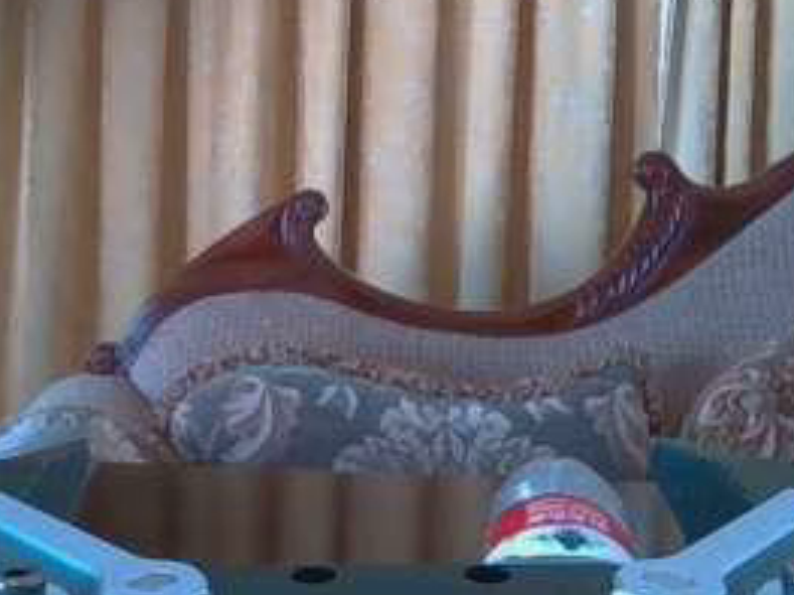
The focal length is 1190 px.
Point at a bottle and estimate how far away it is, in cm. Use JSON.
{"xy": [560, 511], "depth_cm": 51.1}
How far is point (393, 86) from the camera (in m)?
2.413
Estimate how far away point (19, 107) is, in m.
2.455
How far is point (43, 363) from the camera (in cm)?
249.6
